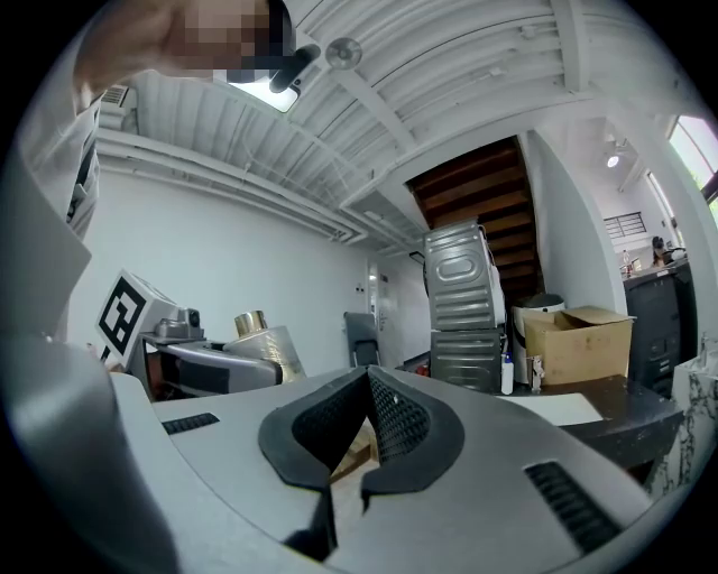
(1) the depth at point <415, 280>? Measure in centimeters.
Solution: 414.0 cm
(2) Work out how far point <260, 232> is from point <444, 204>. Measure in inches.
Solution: 83.9 in
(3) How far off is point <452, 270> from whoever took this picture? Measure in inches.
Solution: 46.7 in
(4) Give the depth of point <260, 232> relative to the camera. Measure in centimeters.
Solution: 170.7 cm
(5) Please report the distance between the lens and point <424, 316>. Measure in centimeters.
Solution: 416.2 cm
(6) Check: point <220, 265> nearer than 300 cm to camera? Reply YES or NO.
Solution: YES
